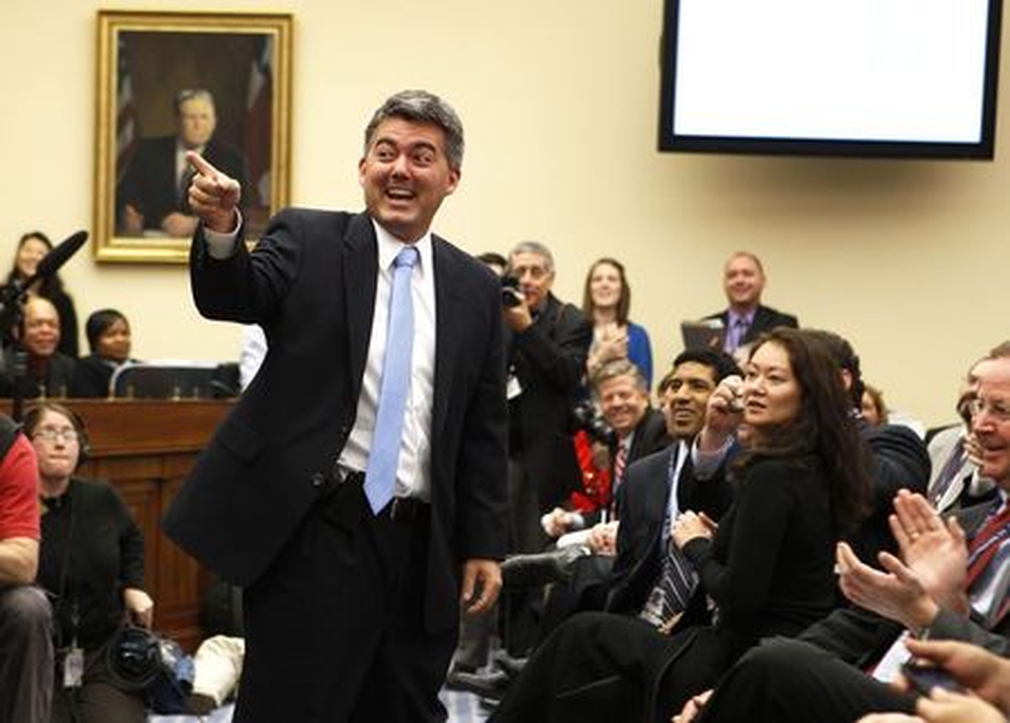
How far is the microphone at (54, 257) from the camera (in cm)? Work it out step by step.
Edge pixels: (29, 284), (85, 230)
True size across the view ≈ 22.3 cm
Apparent size = √((85 - 29)² + (284 - 230)²) = 78 px
Focal length ≈ 2030 px
Depth = focal length · true size / apparent size = 2030 · 22.3 / 78 = 580.4 cm
